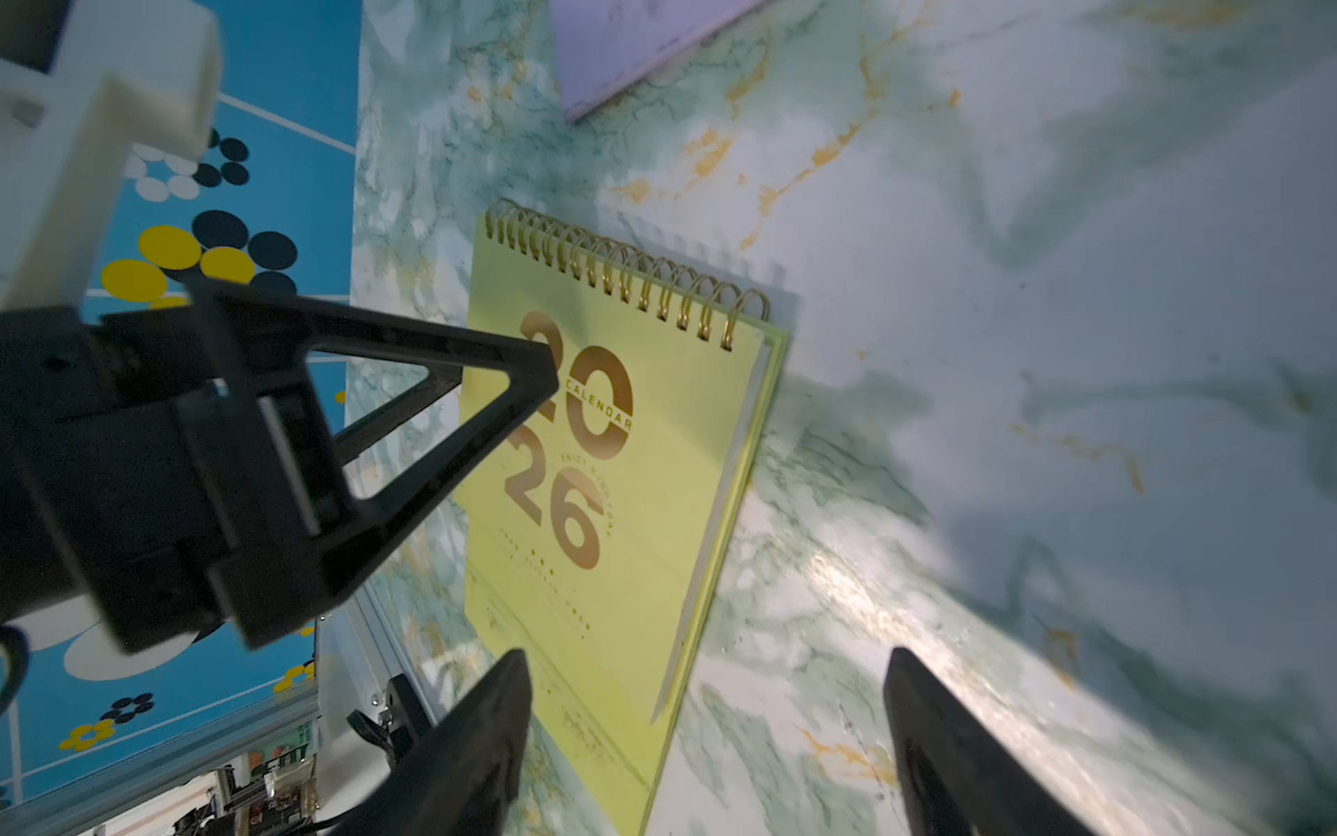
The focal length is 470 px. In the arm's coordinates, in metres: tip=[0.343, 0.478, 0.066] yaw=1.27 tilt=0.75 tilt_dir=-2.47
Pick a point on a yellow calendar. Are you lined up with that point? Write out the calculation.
Yellow calendar: pixel (601, 503)
Going straight down, the gripper lands at: (808, 585)
Gap right in the image ≈ -0.086 m
Gap up in the image ≈ 0.009 m
Image right, in the arm's axes = (cos(yaw), sin(yaw)) = (cos(1.27), sin(1.27)) = (0.296, 0.955)
Image up, in the arm's axes = (-sin(yaw), cos(yaw)) = (-0.955, 0.296)
Move = gap right · image right + gap up · image up = -0.086 · (0.296, 0.955) + 0.009 · (-0.955, 0.296) = (-0.034, -0.079) m
Target = tip + move = (0.343, 0.478) + (-0.034, -0.079) = (0.309, 0.399) m
Distance to move = √((-0.034)² + (-0.079)²) = 0.086 m
Lined up (within 0.02 m)? 0.086 ≥ 0.02, so no
